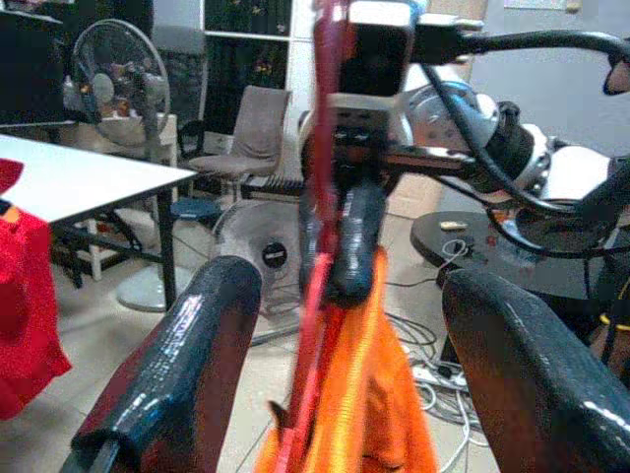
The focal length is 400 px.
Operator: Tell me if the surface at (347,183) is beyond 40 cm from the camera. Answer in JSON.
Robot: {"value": false}
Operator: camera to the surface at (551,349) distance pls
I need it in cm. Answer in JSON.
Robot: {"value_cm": 6.5}
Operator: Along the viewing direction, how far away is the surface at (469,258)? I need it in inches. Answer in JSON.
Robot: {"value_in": 49.6}
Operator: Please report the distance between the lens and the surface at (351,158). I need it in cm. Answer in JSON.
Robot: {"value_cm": 19.8}
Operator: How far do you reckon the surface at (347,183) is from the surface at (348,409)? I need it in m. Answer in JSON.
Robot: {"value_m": 0.108}
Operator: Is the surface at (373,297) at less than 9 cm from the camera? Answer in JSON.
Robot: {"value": false}
